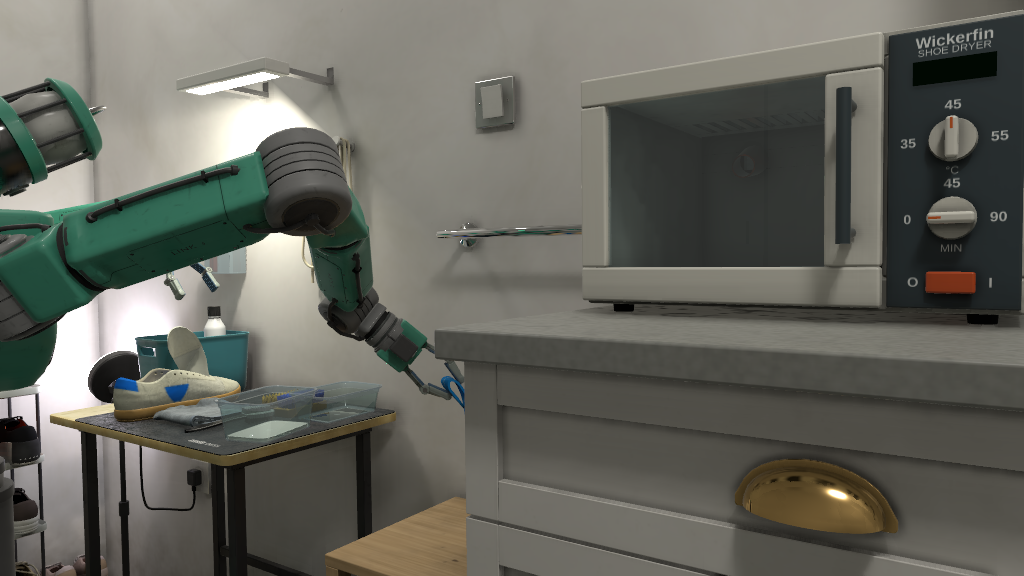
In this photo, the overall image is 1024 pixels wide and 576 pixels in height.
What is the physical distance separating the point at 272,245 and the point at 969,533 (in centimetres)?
153.7

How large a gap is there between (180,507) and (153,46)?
124.5cm

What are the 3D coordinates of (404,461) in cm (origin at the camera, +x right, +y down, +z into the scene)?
(-22.1, 35.7, 149.8)

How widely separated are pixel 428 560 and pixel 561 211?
0.609m

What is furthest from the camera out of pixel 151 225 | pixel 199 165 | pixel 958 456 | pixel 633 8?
pixel 199 165

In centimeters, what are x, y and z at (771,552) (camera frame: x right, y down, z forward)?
(18.2, 18.5, 51.0)

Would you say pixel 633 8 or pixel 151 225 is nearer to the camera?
pixel 151 225

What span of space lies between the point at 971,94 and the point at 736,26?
53.7 cm

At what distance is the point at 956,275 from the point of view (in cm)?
60.4

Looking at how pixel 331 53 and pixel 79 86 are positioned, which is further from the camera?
pixel 79 86

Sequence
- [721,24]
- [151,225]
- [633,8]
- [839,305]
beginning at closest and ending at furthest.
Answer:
[839,305], [151,225], [721,24], [633,8]

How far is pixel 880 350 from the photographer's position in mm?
460

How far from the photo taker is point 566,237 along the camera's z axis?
1261 mm

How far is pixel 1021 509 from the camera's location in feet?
1.424

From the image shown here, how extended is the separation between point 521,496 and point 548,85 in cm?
83.6

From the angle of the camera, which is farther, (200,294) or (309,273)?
(200,294)

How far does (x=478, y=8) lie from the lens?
134.7 centimetres

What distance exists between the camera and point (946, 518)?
1.496ft

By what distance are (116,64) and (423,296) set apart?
51.22 inches

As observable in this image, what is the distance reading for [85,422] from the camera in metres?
1.411

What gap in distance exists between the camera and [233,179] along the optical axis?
0.827 metres

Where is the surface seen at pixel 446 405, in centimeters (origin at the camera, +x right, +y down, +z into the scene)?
(-12.9, 23.1, 142.9)

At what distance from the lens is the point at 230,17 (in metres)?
1.763
